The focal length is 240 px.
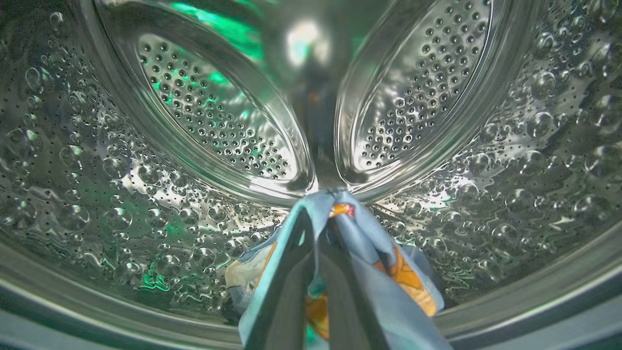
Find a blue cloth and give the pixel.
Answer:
(379,253)

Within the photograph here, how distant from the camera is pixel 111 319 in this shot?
14.5 centimetres

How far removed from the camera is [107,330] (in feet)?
0.454

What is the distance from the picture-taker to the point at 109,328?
0.139m
